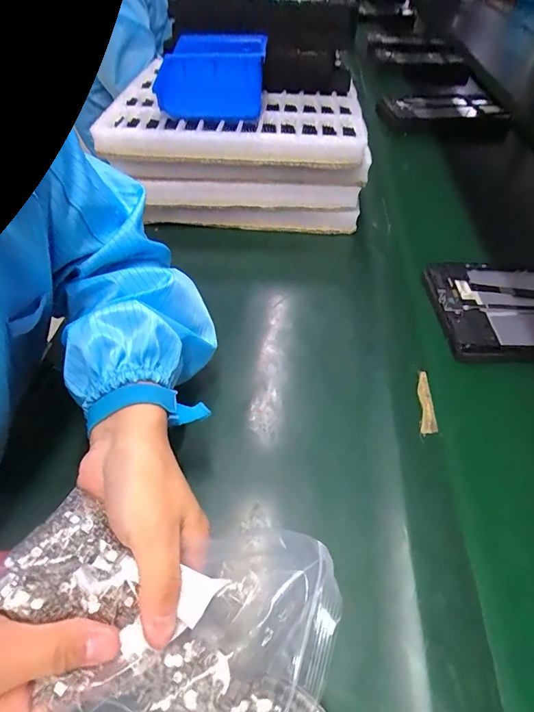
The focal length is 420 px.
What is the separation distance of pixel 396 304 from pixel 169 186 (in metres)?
0.330

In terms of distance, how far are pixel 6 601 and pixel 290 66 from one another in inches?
28.37

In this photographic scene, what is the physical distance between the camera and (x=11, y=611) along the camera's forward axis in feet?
0.661

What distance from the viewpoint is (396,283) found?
1.815 ft

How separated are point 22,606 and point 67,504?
0.053 meters

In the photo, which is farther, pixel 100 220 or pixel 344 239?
pixel 344 239

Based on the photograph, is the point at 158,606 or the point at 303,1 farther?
the point at 303,1

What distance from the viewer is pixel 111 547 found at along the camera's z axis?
0.229 m

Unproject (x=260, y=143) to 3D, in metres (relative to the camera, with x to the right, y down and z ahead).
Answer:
(-0.008, -0.253, 0.499)

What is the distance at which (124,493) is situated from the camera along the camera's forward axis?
23.0 cm

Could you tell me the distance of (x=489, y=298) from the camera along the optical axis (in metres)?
0.472

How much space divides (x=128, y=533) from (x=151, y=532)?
1.3 centimetres

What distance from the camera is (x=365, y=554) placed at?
0.320 meters

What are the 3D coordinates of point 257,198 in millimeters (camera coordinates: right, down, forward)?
(-13, -205, 546)

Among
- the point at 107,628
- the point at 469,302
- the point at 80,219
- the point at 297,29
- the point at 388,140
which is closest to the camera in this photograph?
the point at 107,628

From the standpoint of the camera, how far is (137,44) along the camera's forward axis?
30.36 inches

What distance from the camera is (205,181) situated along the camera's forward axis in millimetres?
535

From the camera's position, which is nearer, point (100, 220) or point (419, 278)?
point (100, 220)

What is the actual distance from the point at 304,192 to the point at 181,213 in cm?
17.2

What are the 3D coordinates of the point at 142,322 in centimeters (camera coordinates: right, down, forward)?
(-9.0, -2.4, 30.0)

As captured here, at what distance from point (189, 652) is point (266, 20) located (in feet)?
2.540

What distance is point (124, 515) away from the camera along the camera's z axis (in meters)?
0.226

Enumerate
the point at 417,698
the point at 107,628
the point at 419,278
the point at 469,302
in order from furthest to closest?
the point at 419,278
the point at 469,302
the point at 417,698
the point at 107,628
